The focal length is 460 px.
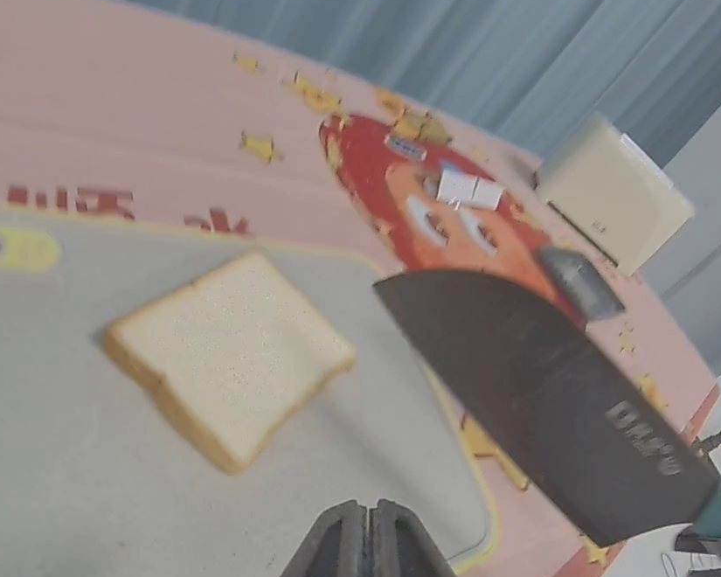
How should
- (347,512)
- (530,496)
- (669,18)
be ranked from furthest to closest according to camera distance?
(669,18) → (530,496) → (347,512)

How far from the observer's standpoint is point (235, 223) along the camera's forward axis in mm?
266

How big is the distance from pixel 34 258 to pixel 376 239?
0.230 m

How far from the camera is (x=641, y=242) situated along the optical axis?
0.676 m

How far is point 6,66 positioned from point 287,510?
317mm

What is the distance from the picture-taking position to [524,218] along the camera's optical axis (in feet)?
1.918

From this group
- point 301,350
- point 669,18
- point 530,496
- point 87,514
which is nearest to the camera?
point 87,514

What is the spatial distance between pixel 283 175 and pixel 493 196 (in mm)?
279

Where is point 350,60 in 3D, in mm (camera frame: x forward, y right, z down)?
(1117, -26, -597)

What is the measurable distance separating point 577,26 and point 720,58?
122.8cm

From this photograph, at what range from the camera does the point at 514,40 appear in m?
1.268

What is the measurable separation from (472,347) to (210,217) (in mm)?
166

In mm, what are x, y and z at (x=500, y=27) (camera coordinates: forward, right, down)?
(1210, 419, -775)

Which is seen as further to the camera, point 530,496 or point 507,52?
point 507,52

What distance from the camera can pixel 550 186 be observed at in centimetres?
68.8

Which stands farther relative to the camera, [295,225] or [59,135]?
[295,225]

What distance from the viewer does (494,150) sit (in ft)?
2.406

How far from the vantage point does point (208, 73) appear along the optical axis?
0.370 m

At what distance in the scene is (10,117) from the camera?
8.34 inches

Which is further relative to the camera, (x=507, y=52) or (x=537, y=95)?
(x=537, y=95)

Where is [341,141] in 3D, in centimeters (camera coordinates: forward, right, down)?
(42.1, -1.8, -14.0)

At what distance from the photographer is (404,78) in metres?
1.243

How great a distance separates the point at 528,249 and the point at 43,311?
47.9 cm
